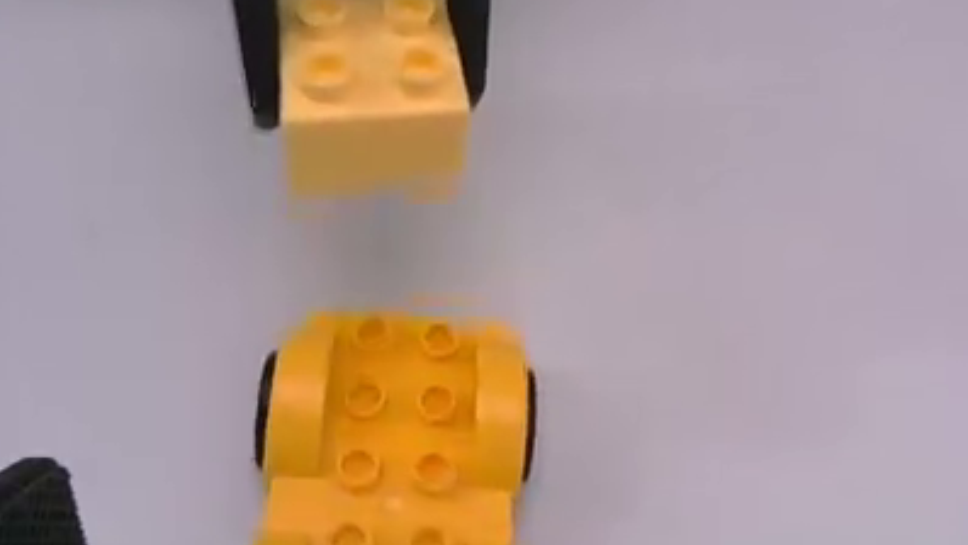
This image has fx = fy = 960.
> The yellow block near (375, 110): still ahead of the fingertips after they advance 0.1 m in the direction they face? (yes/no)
No
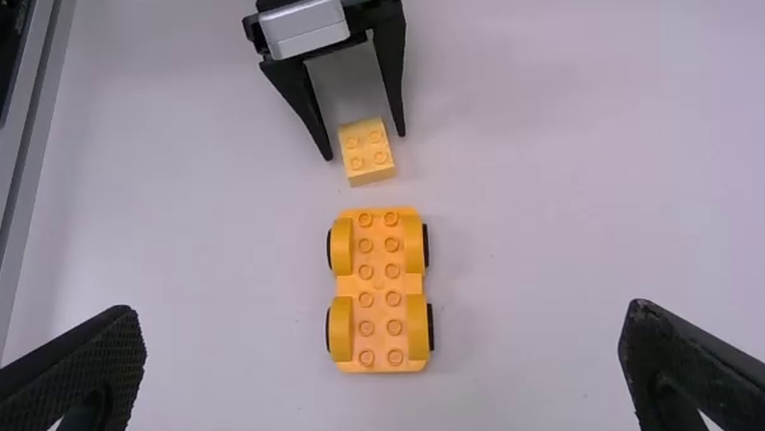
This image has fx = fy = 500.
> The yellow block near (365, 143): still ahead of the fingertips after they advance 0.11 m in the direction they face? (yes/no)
Yes
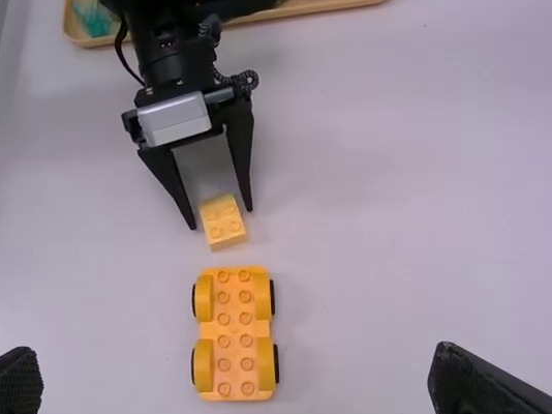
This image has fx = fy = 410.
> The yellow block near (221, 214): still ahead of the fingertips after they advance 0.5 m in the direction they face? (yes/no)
No
